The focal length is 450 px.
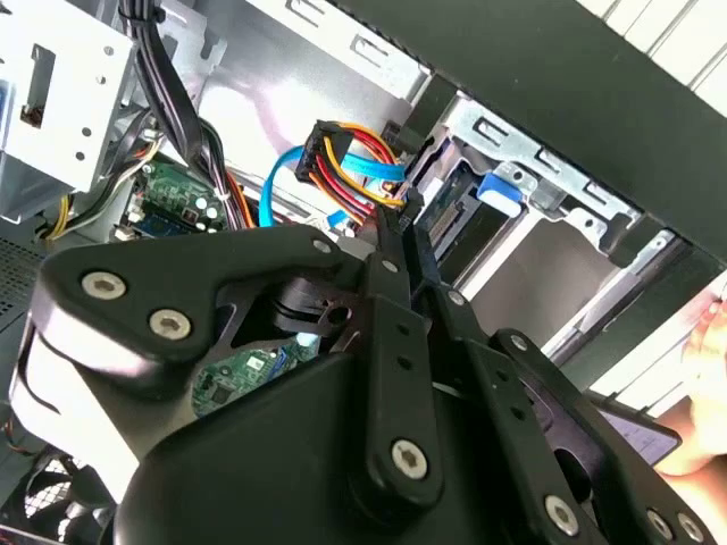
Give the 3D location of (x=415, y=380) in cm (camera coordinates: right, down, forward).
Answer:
(0.9, 2.0, 8.0)

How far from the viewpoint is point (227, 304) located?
91mm

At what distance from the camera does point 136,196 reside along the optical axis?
324 millimetres

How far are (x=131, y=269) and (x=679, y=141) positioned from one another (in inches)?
6.38

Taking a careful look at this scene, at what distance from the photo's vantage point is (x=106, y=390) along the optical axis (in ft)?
0.22

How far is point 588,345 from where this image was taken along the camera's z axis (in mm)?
182

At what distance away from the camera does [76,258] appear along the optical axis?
0.07m

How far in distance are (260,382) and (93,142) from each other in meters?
0.29

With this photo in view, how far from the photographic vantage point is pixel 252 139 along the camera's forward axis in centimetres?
31.8

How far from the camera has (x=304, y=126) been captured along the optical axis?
1.025ft

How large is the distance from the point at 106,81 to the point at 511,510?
0.552ft

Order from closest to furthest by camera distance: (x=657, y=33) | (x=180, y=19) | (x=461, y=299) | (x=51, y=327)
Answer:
(x=51, y=327)
(x=461, y=299)
(x=180, y=19)
(x=657, y=33)

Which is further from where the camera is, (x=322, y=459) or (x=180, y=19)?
(x=180, y=19)

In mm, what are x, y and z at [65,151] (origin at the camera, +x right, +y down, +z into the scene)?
(-107, -43, 160)

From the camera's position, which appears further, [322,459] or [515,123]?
[515,123]

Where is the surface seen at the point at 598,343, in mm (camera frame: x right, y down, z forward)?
(96, 30, 181)

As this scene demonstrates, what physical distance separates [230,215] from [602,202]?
19.9cm

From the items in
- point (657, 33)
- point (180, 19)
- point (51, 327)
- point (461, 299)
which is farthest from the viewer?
point (657, 33)

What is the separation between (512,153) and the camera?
15.0 cm

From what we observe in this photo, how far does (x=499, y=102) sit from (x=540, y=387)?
86 mm

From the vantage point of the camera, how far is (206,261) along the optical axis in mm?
87
